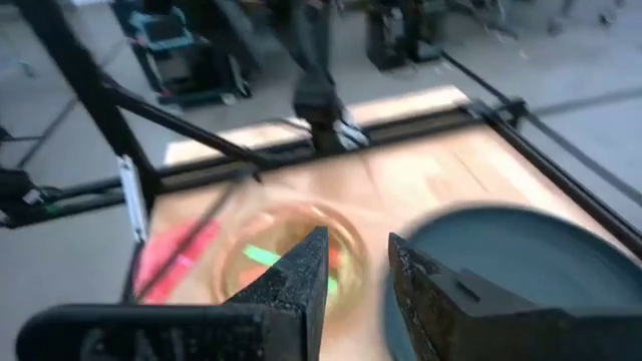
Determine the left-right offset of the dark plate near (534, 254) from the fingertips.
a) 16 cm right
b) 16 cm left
a
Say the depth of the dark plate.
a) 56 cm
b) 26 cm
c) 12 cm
b
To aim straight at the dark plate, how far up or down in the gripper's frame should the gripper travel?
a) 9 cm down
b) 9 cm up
a
